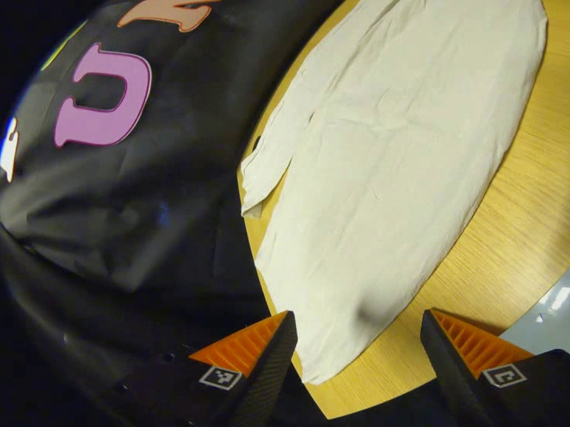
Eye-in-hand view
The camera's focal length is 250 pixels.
Question: How far into the scene is the point at column 502, row 150, counting from the camera? Reply in plain English.
Answer: Judging by eye, the point at column 502, row 150 is 10.3 cm from the camera.

Question: Compare the depth of the black cloth wall at pixel column 159, row 187 and the bench at pixel column 559, row 164; which is closer to the camera? Reply in plain English.
Answer: Of the black cloth wall at pixel column 159, row 187 and the bench at pixel column 559, row 164, the one in front from the camera's view is the bench.

Question: Given the trousers at pixel column 398, row 141 and the point at column 285, row 163, return the one farther from the camera. Reply in plain English.
Answer: Of the two, the trousers at pixel column 398, row 141 and the point at column 285, row 163, the farther is the point at column 285, row 163.

Question: Please tell me the depth of the point at column 534, row 298 as seen from the camera. Reply in plain English.
Answer: From the viewpoint of this photo, the point at column 534, row 298 is 7.2 cm away.

Question: Distance of the black cloth wall at pixel column 159, row 187 relative to the point at column 534, row 298? Reply in plain English.
Answer: The 3D distance between the point at column 534, row 298 and the black cloth wall at pixel column 159, row 187 comes to 78.6 cm.

